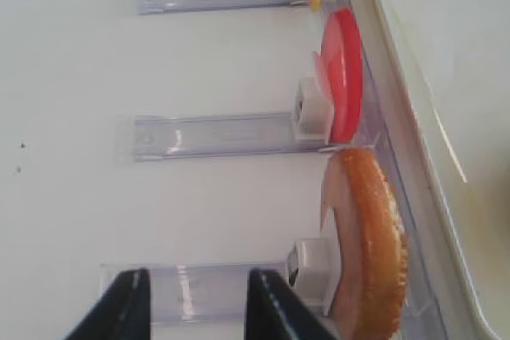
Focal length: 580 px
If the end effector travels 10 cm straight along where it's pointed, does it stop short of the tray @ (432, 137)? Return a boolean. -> True
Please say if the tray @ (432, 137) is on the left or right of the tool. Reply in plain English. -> Relative to the gripper, the tray @ (432, 137) is on the right.
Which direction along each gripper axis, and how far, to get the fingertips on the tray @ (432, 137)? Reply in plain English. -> Measured from the fingertips in gripper coordinates, the tray @ (432, 137) lies 16.1 cm right, 5.9 cm down and 26.6 cm forward.
